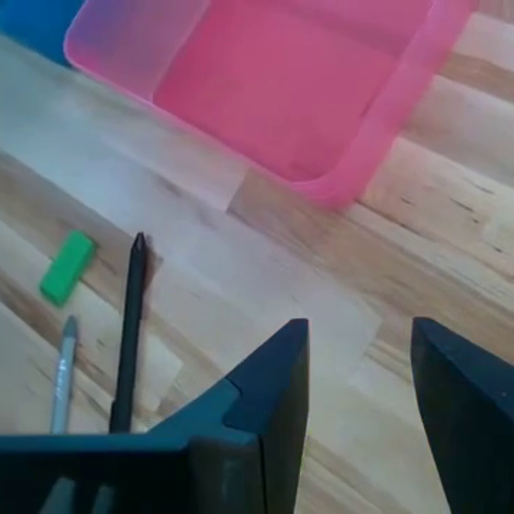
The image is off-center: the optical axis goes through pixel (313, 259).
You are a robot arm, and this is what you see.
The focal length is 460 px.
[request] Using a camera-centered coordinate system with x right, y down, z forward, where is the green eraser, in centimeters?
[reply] (-16.2, -0.2, 30.4)
